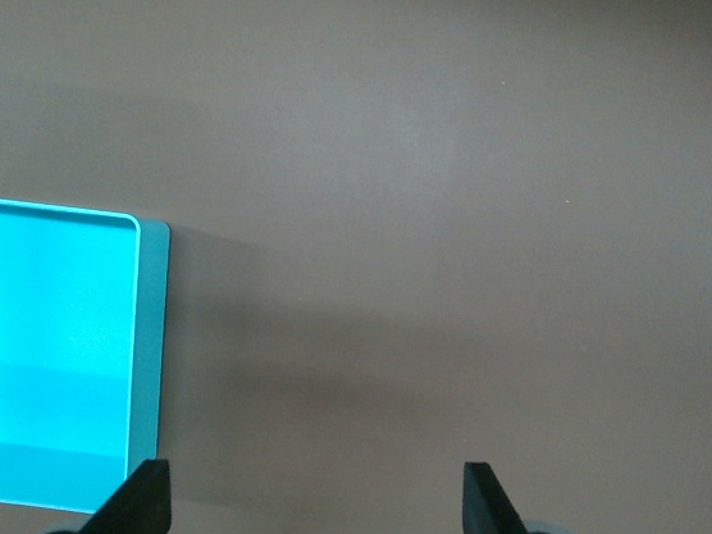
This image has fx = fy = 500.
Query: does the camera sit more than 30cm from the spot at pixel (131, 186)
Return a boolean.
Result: true
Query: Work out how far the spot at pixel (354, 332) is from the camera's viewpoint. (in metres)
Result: 0.591m
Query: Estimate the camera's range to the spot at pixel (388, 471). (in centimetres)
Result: 60.8cm
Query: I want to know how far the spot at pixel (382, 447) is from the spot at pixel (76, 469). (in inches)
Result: 14.4in
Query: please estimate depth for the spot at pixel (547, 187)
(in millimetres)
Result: 572mm
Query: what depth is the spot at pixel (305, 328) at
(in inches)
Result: 23.3in
